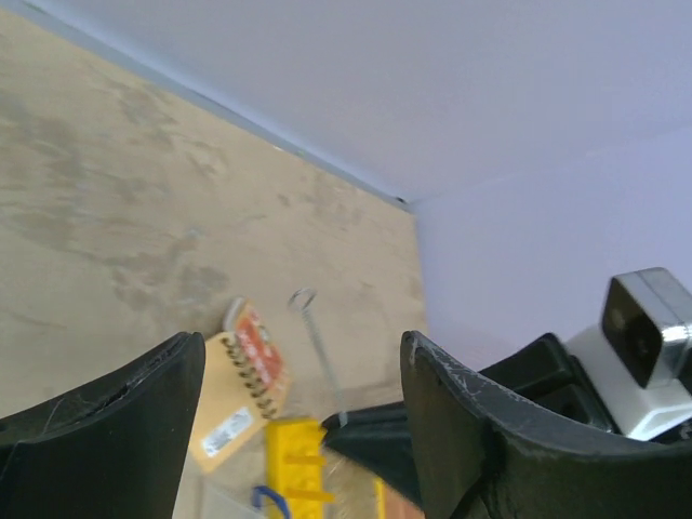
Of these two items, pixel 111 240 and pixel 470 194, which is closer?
pixel 111 240

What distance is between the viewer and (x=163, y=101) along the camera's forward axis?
1.459 feet

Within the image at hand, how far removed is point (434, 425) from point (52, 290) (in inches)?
12.55

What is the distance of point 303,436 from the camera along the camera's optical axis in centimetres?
50.4

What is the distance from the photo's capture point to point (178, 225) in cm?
43.2

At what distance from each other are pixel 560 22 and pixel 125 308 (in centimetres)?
47.8

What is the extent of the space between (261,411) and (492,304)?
536mm

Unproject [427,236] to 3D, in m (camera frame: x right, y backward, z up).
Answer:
(0.161, -0.932, 0.046)

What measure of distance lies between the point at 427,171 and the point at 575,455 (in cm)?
77.0

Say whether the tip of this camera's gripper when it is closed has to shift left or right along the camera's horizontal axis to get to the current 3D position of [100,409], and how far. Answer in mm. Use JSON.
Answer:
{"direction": "left", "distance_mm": 29}

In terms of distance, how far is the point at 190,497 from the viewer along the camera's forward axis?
0.387 meters

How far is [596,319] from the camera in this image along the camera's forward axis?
2.471 feet

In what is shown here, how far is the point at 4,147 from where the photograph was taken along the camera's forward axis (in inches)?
12.38

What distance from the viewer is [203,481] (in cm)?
40.1

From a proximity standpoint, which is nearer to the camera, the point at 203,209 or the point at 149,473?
the point at 149,473

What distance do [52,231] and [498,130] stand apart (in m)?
0.569

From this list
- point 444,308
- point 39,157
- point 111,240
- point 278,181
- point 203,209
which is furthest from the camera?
point 444,308

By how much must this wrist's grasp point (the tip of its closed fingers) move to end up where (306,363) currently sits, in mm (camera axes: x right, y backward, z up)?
(-33, -409, -99)

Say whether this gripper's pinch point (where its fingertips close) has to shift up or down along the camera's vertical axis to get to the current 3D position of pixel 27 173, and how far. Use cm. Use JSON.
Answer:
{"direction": "up", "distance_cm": 8.9}

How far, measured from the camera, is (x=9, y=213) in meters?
0.308

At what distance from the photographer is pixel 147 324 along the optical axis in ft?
1.257

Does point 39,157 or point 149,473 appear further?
point 39,157

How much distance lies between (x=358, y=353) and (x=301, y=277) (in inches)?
6.17

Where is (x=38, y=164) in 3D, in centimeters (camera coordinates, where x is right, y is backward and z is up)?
(-22.8, -33.1, 7.0)

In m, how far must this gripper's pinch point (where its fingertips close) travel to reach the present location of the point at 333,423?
0.095

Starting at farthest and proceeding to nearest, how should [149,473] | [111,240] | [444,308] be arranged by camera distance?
1. [444,308]
2. [111,240]
3. [149,473]

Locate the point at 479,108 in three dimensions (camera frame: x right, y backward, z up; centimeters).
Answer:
(16.9, -59.8, 19.1)
